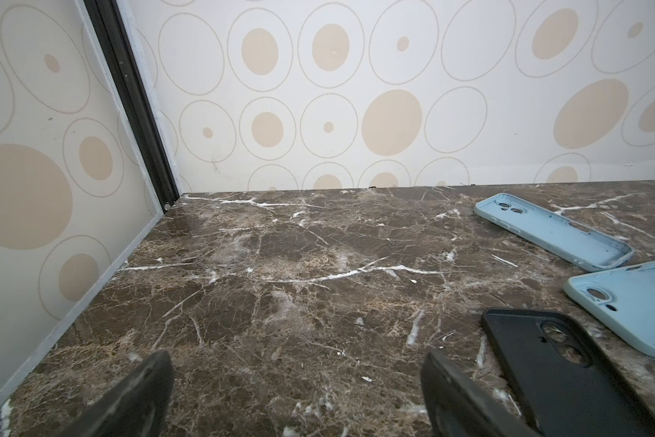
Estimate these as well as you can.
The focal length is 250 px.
Prompt: Determine how far the end effector tips are from the case near (578, 251). (in centimeters)
Response: 39.2 centimetres

